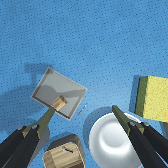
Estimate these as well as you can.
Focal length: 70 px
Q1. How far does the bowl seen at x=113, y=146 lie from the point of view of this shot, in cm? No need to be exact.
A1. The camera is 21 cm from the bowl seen at x=113, y=146.

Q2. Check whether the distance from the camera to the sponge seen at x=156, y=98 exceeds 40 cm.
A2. No

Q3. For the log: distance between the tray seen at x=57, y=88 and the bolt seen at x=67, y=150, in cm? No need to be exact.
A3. Roughly 19 cm.

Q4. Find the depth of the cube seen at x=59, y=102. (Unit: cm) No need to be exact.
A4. Around 20 cm.

